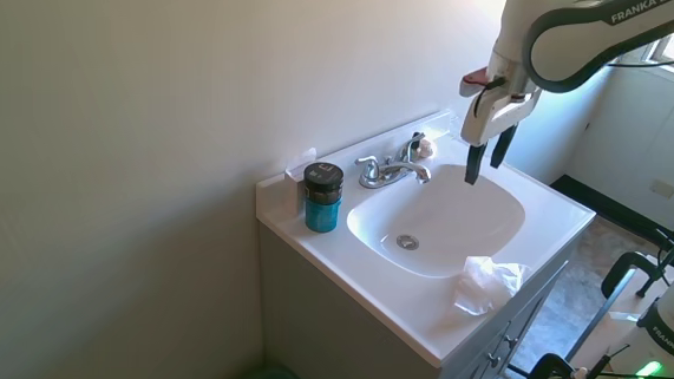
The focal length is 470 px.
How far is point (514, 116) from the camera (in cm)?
78.9
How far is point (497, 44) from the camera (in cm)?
71.0
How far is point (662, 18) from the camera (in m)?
0.51
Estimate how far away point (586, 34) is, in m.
0.55
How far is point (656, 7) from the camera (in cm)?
50.9
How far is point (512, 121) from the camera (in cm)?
79.5
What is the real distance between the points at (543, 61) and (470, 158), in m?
0.24
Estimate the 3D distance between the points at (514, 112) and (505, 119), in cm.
2.5
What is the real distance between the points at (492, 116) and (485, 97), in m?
0.03
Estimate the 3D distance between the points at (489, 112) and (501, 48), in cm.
9.5
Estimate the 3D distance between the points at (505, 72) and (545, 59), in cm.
13.1
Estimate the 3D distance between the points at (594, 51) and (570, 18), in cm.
4.8
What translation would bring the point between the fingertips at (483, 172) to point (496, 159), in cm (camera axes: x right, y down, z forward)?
2.8, -2.7, 1.5
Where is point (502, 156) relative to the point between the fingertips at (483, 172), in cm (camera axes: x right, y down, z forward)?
3.6, -3.1, 0.3
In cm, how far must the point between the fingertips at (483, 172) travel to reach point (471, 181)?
4.8
